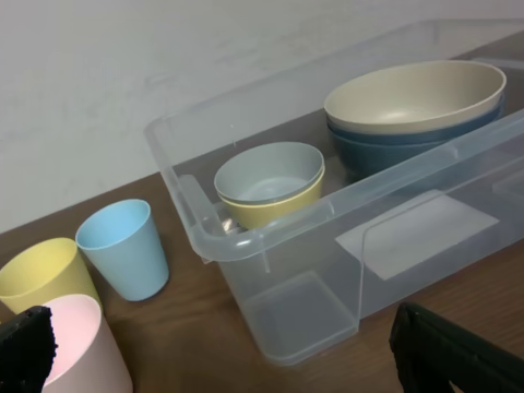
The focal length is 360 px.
- From the end effector's own viewpoint, up or down to point at the pink cup @ <90, 370>?
- down
- Give the distance from the end effector fingertips to the yellow bowl @ <252, 216>. Report lengths in metres.
- about 0.266 metres
- Does the end effector need a leftward or rightward shift to align with the pink cup @ <90, 370>?
- left
- Fingertips: closer than 0.2 metres to the blue-grey bowl @ <399, 137>?
- no
- Horizontally speaking, is the yellow cup @ <30, 273> right of the tool tip?
- no
